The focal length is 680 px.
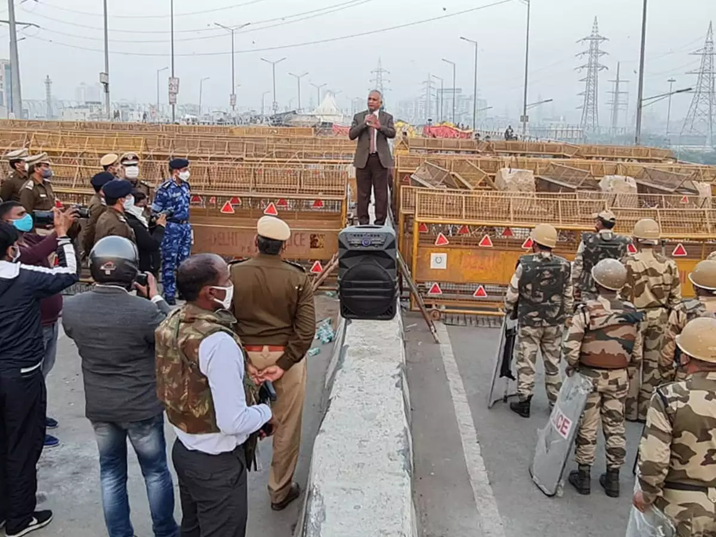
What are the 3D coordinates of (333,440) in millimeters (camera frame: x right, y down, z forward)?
(-152, 1084, 4281)

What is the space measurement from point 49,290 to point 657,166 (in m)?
16.7

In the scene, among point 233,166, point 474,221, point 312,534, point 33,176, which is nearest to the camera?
point 312,534

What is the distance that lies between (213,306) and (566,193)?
34.1 feet

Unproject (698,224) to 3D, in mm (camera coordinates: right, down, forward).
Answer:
(5069, -652, 10102)

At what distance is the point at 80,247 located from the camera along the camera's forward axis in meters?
9.35

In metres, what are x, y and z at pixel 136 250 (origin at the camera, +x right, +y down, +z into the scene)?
(-1.33, -0.11, 4.07)

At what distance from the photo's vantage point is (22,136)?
82.5 feet

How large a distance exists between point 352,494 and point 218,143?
2201 centimetres

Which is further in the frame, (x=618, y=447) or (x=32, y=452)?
(x=618, y=447)

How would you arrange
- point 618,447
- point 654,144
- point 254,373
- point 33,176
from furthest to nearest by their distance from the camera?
point 654,144
point 33,176
point 618,447
point 254,373

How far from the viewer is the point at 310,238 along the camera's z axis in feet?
35.7

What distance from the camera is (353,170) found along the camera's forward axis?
43.6 ft

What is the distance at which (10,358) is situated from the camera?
4.33 metres

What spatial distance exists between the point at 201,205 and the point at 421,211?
3907mm

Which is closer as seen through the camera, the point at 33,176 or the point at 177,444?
the point at 177,444

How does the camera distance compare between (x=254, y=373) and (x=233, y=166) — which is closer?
(x=254, y=373)

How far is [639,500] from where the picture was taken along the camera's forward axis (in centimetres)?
369

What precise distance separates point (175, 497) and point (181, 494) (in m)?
1.49

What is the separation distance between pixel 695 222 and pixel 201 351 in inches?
358

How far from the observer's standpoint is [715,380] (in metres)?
3.54

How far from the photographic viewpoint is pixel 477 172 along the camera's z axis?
1525cm

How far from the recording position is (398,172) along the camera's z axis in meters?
15.6
